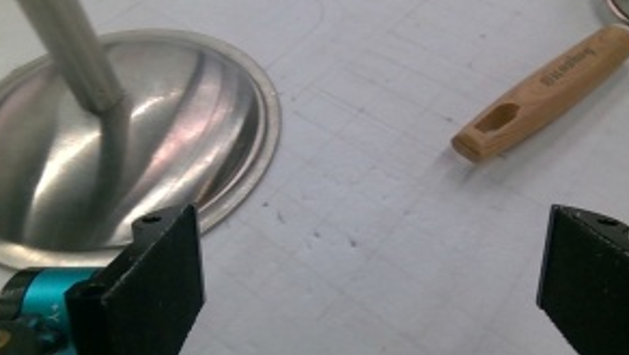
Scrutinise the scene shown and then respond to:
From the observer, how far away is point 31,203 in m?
0.185

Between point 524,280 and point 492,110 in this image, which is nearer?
point 524,280

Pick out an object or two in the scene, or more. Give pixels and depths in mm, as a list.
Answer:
- strainer [541, 84]: 200 mm

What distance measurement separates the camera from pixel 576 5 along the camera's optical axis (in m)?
0.273

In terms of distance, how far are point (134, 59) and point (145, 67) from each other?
0.40 inches

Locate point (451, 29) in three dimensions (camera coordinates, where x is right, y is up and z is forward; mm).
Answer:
(75, 81, 261)

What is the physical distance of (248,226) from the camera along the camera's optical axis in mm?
184

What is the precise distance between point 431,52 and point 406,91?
0.034 metres

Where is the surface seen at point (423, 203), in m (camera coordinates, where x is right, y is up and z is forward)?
(0.044, -0.011, 0.188)

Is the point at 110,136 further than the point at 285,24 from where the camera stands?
No

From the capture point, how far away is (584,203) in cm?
18.6

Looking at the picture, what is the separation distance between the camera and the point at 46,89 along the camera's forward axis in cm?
22.7

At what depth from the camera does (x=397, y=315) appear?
0.522 feet

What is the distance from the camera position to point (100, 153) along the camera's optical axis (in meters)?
0.198

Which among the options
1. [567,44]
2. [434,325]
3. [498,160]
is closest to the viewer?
[434,325]

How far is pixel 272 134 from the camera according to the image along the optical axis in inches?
8.35

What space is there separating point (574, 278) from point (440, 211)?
97 millimetres

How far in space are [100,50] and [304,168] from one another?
0.093m
